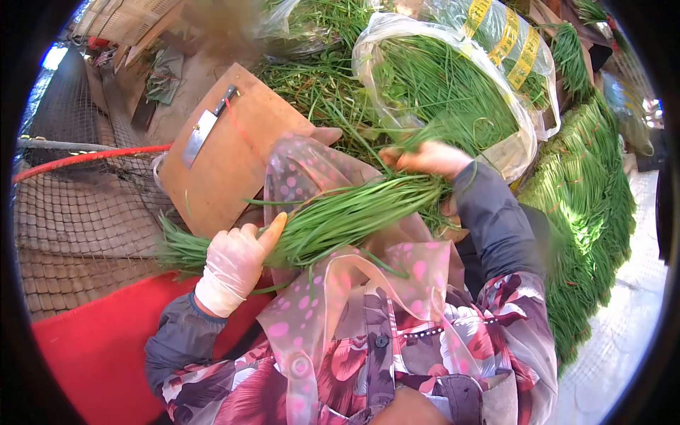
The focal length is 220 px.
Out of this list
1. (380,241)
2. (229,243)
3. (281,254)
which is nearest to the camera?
(229,243)

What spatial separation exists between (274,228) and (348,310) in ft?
0.45

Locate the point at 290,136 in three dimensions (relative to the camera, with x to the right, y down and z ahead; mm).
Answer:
(-94, -136, 373)

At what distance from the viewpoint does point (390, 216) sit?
1.054 ft

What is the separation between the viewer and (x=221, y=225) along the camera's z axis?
0.51 meters

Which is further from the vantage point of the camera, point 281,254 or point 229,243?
point 281,254

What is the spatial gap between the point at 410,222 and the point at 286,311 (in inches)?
12.51

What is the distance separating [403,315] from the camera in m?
0.20

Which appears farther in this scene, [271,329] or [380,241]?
[380,241]

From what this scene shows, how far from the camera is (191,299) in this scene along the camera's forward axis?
0.701 ft

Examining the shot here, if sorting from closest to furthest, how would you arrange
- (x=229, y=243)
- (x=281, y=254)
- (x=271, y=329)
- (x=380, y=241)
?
(x=271, y=329), (x=229, y=243), (x=281, y=254), (x=380, y=241)

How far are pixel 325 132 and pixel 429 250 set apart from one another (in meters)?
0.38

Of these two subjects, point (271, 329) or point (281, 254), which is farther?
point (281, 254)

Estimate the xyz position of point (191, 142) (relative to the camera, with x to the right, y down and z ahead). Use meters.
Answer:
(-0.444, -0.202, 0.504)

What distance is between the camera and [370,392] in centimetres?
13.2

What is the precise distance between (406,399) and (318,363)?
8.4cm

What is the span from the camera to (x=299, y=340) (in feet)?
0.57

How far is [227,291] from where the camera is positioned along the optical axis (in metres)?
0.23

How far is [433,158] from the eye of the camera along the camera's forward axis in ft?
0.99

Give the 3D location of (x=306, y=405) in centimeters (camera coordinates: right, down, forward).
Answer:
(-2.9, 15.2, 11.8)

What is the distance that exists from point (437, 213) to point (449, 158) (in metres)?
0.42

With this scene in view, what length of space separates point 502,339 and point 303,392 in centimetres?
19.3

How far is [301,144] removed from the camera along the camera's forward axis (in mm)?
367
